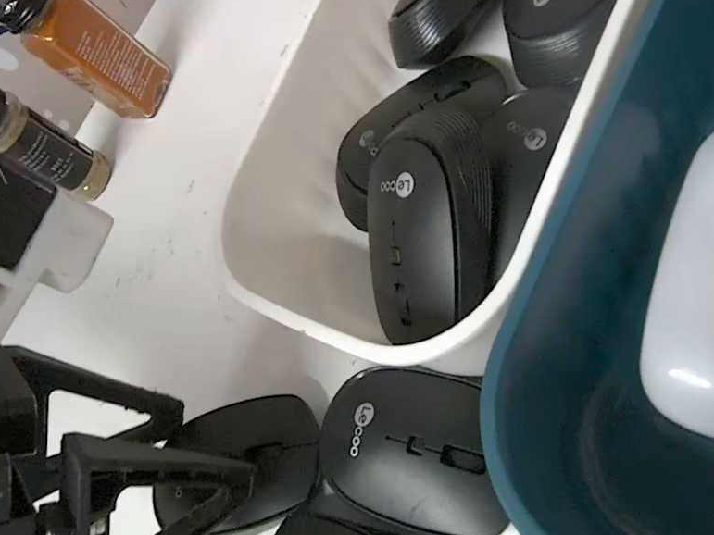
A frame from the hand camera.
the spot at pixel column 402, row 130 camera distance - 259 mm
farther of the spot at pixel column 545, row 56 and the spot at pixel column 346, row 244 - the spot at pixel column 346, row 244
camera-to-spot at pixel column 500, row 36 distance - 327 mm
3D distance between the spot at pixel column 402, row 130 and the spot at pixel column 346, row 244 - 88 mm
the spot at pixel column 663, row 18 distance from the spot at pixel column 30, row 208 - 216 mm
